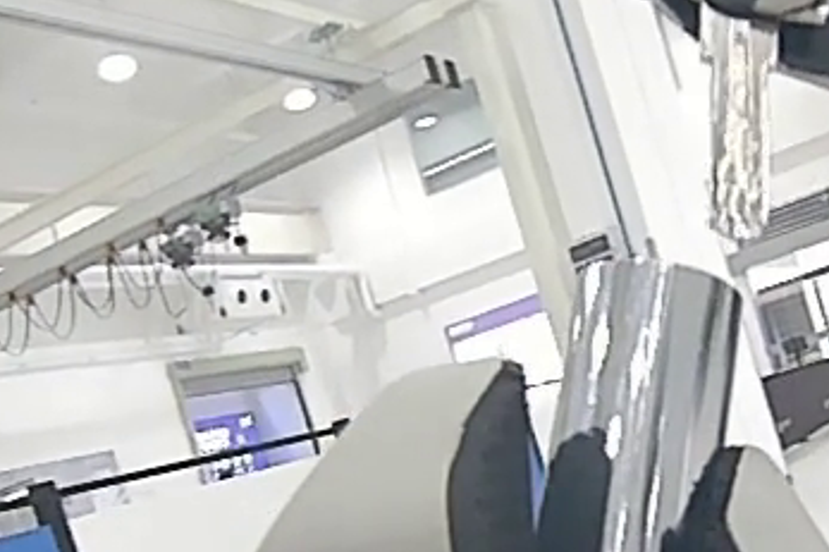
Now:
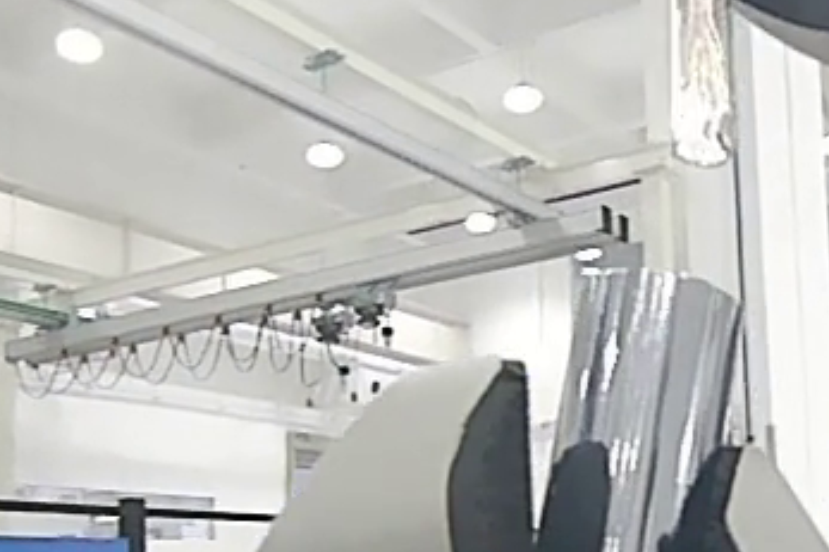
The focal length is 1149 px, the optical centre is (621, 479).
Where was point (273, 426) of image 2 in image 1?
[151, 363]
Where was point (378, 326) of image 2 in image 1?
[229, 236]
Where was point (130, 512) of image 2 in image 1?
[43, 499]
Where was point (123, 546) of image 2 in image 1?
[46, 534]
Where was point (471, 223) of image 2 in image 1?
[292, 102]
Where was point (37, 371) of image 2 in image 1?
out of view
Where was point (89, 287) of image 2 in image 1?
out of view
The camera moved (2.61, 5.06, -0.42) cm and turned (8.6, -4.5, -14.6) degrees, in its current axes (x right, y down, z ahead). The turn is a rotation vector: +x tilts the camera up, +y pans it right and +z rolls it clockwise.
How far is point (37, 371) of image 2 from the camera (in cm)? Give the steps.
Same point in image 1: out of view, so can't triangulate
Depth ≈ 681.8 cm
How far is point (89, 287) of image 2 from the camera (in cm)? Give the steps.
Same point in image 1: out of view, so can't triangulate
Depth ≈ 692.0 cm
